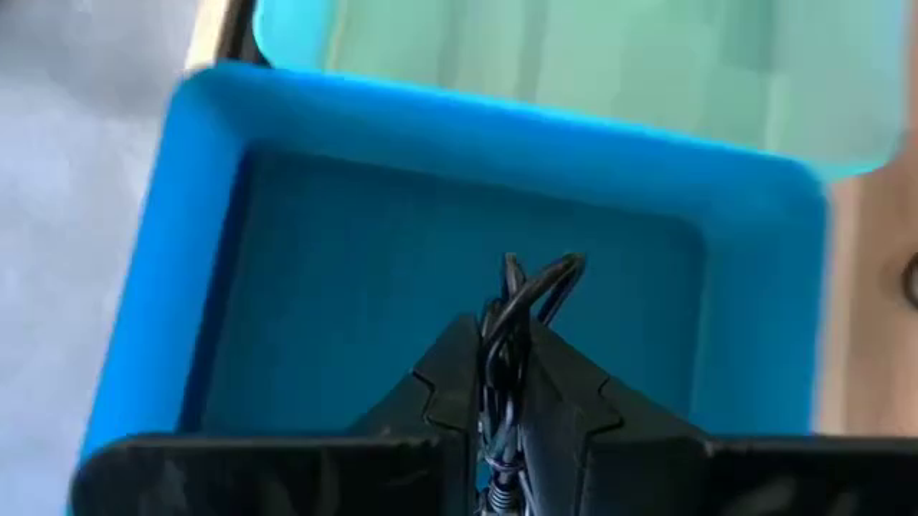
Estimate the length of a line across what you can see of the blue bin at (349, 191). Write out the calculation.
Real span ≈ 25.9 cm
Edge pixels: (133, 260), (824, 238)
Span in the image = √((824 - 133)² + (260 - 238)²) = 691 px
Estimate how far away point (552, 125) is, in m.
0.175
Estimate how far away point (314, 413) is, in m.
0.221
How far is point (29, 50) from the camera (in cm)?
23.9
